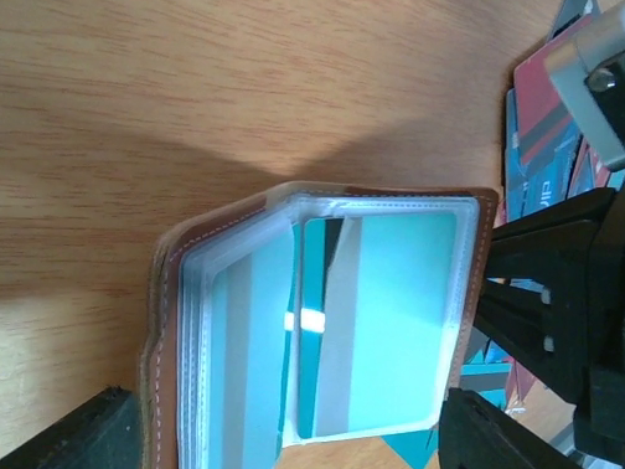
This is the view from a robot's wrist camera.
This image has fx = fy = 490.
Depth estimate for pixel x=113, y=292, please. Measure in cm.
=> Pixel x=113, y=292 sits about 12.5 centimetres away.
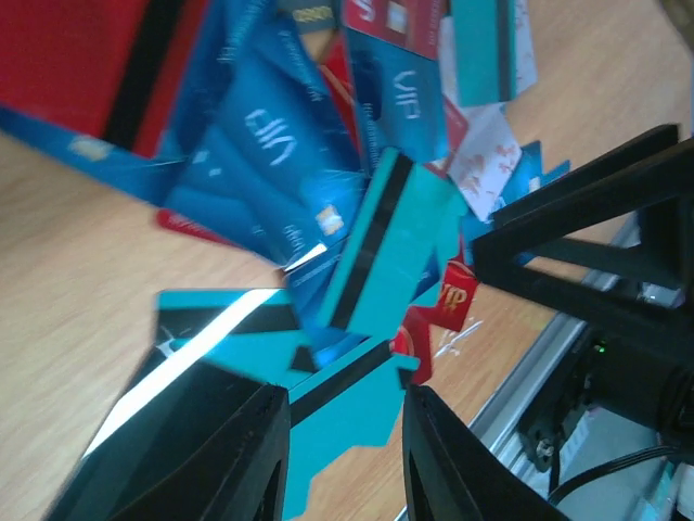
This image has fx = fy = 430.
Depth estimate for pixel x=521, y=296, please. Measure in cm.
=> Pixel x=521, y=296 sits about 13.9 centimetres away.
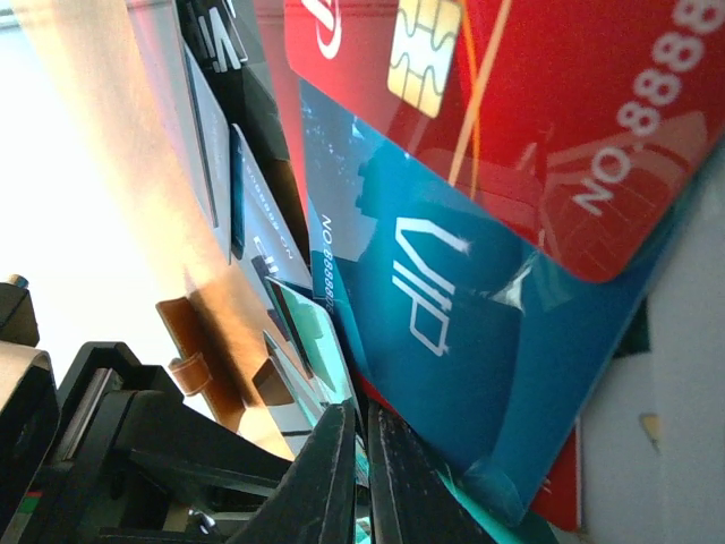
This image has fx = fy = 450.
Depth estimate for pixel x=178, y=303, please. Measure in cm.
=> Pixel x=178, y=303 sits about 32.5 centimetres away.
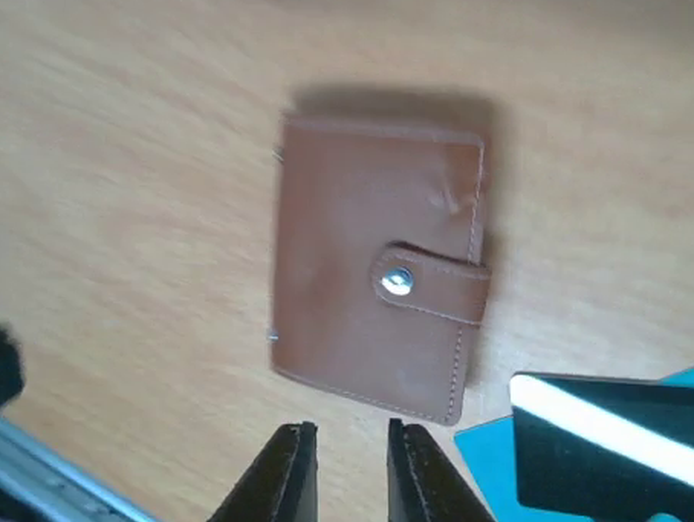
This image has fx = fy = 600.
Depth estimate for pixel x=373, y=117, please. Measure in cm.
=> Pixel x=373, y=117 sits about 21.8 centimetres away.
